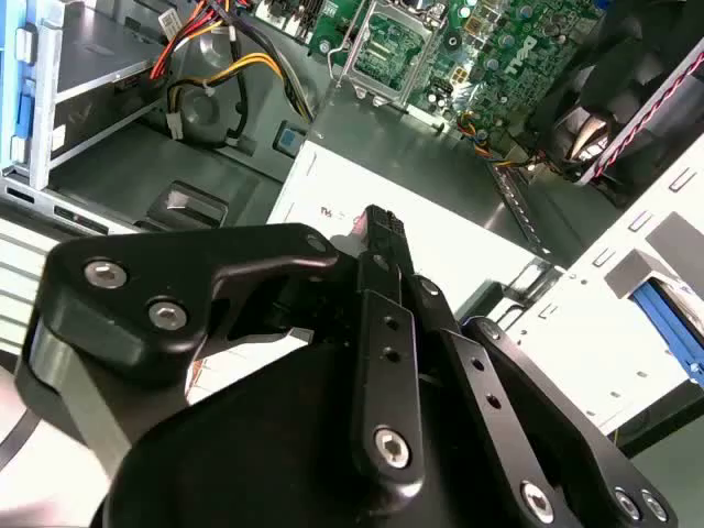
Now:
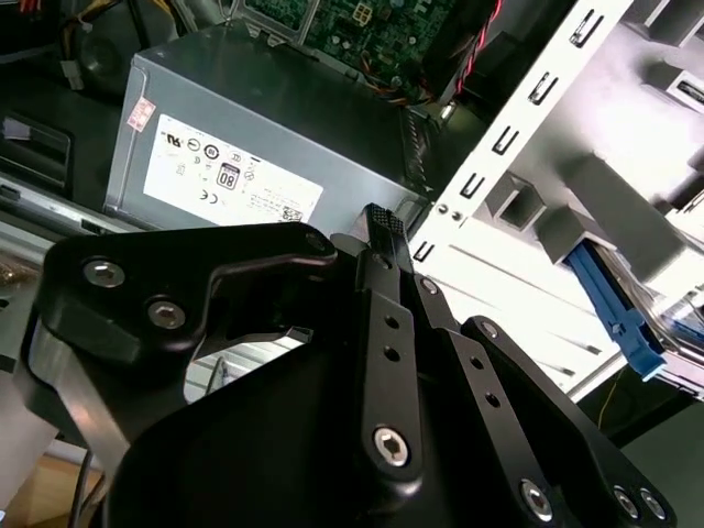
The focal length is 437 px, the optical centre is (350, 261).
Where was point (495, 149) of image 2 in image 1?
[630, 227]
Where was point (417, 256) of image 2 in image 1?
[541, 315]
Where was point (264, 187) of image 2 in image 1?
hidden
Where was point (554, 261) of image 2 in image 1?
[620, 297]
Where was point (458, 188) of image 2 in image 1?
[590, 259]
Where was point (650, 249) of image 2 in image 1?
out of view
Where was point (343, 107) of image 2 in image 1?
[451, 167]
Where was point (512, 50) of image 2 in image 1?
[648, 141]
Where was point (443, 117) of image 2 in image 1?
[529, 169]
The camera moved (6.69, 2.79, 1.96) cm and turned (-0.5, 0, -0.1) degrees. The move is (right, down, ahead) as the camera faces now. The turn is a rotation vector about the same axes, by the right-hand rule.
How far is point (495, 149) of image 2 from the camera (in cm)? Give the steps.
Match in image 1: (630, 227)
Lens distortion: small
With the camera's turn undone = (630, 227) rotated by (0.5, 0, 0.1) degrees = (630, 224)
Disparity in x = 630 − 495 = 135 px
Pixels from centre = 630 − 350 = 280 px
Depth = (focal length × move right − pixels from centre × move ahead) / disparity = (437 × 6.69 − 280 × 1.96) / 135 = (2923.53 − 548.8) / 135 = 2374.73 / 135 = 17.6 cm
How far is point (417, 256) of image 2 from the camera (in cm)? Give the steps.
Match in image 1: (541, 315)
Lens distortion: small
With the camera's turn undone = (541, 315) rotated by (0.5, 0, 0.1) degrees = (541, 311)
Disparity in x = 541 − 417 = 124 px
Pixels from centre = 541 − 350 = 191 px
Depth = (focal length × move right − pixels from centre × move ahead) / disparity = (437 × 6.69 − 191 × 1.96) / 124 = (2923.53 − 374.36) / 124 = 2549.17 / 124 = 20.6 cm
